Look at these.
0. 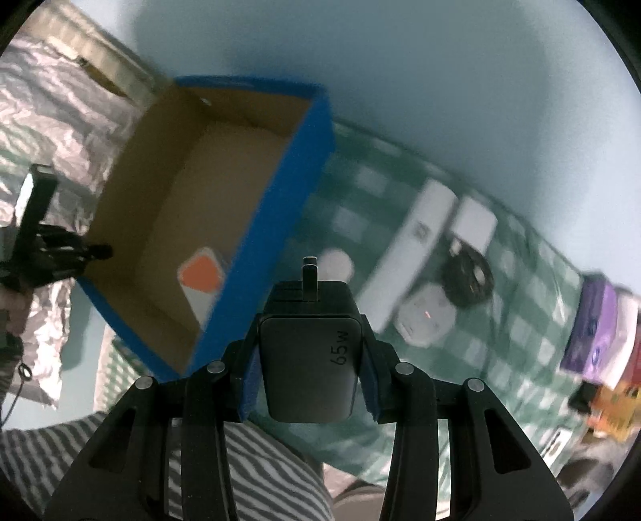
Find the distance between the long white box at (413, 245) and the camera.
The camera depth at the long white box at (413, 245) is 0.260 metres.
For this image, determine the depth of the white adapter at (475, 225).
From the lens, the white adapter at (475, 225) is about 0.235 metres away.
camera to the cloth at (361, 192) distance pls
The estimated depth of the cloth at (361, 192) from the camera is 0.284 metres.
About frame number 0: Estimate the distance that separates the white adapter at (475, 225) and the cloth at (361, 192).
The 3D distance between the white adapter at (475, 225) and the cloth at (361, 192) comes to 0.145 metres.
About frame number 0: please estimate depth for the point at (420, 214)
The depth of the point at (420, 214) is 0.261 metres.
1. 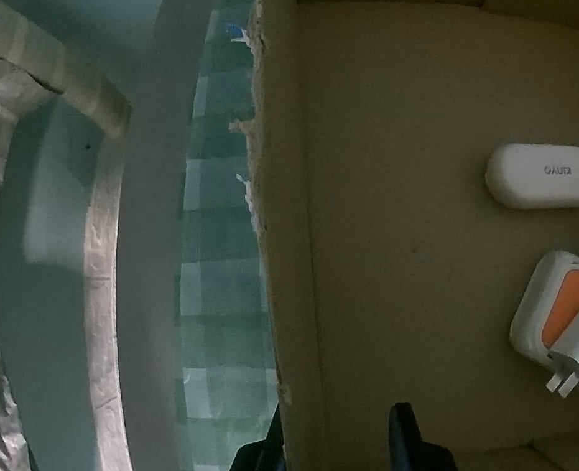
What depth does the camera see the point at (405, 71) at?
In camera coordinates, the point at (405, 71) has a depth of 0.212 metres.
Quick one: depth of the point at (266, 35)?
In camera coordinates, the point at (266, 35) has a depth of 0.105 metres.
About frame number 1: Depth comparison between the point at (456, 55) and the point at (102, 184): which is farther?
When the point at (456, 55) and the point at (102, 184) are compared by camera distance, the farther is the point at (102, 184).
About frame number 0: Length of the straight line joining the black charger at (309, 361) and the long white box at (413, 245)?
The long white box at (413, 245) lies at a distance from the black charger at (309, 361) of about 0.208 metres.
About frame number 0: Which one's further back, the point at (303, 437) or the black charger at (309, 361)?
Given the point at (303, 437) and the black charger at (309, 361), the farther one from the lens is the point at (303, 437).
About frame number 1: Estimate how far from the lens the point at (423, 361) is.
Along the camera's viewing axis, the point at (423, 361) is 0.187 metres out.
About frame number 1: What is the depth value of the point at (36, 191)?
The point at (36, 191) is at a depth of 0.406 metres.
